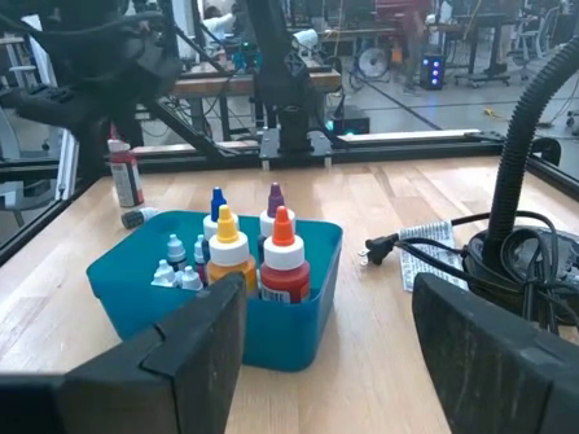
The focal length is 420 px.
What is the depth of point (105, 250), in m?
0.49
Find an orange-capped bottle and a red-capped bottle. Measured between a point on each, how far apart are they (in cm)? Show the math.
Orange-capped bottle: at (232, 259), depth: about 28.2 cm
Red-capped bottle: at (284, 271), depth: about 27.1 cm
Gap across the image: about 3.5 cm
Depth gap = 28.2 - 27.1 = 1.1 cm
Distance = sqrt(gap across the image^2 + depth gap^2) = sqrt(3.5^2 + 1.1^2) = 3.7 cm
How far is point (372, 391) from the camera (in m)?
0.29
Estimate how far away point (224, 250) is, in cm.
27.9
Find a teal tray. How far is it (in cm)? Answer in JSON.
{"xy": [284, 325], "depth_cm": 27.7}
